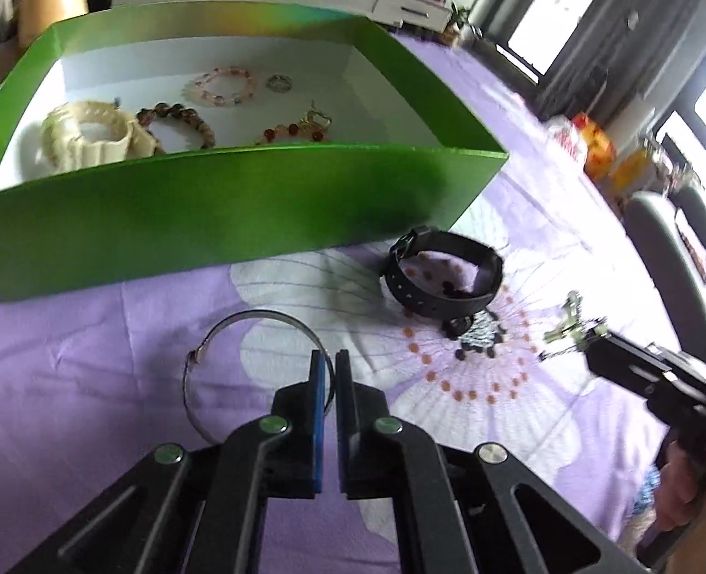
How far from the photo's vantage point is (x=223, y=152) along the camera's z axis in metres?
0.095

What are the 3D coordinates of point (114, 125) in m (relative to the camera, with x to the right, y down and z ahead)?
(-0.151, -0.103, 0.157)

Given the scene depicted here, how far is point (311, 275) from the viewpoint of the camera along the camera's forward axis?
17.1 cm

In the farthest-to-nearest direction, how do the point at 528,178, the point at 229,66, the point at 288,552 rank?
the point at 528,178 > the point at 229,66 > the point at 288,552

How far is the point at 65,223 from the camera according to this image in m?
0.085

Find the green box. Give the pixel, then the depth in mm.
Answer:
(219, 201), 114 mm

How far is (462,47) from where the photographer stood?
216.4 centimetres

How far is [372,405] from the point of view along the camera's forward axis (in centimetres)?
9.1

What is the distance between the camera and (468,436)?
15.8cm

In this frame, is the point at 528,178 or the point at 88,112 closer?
the point at 88,112

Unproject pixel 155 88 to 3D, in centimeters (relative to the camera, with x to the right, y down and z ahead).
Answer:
(-15.5, -15.8, 20.0)

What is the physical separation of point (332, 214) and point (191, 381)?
98 mm

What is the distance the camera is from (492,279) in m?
0.177

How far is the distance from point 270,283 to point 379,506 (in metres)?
0.118

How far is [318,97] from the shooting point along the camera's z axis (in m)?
0.252

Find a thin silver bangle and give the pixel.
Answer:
[229,326]

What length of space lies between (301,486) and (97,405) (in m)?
0.101

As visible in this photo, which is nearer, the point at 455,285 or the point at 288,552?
the point at 288,552

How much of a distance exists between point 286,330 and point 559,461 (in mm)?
192
